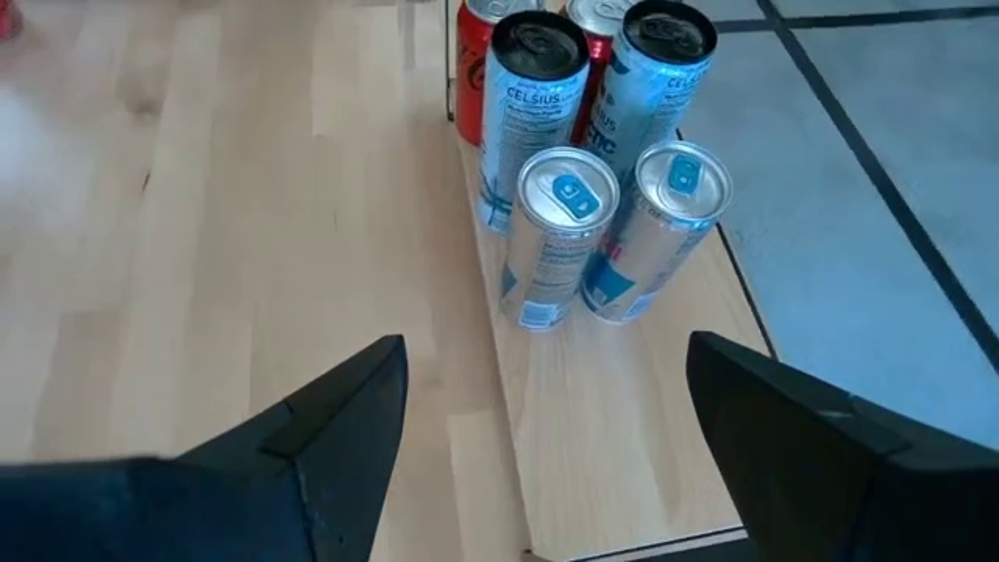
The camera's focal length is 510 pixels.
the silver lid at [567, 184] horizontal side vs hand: Right
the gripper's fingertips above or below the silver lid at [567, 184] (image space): Below
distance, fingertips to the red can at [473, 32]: 300 mm
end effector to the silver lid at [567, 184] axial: 161 mm
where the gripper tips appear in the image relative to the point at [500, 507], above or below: Above
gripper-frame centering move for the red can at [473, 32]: Left by 28 mm, up by 93 mm
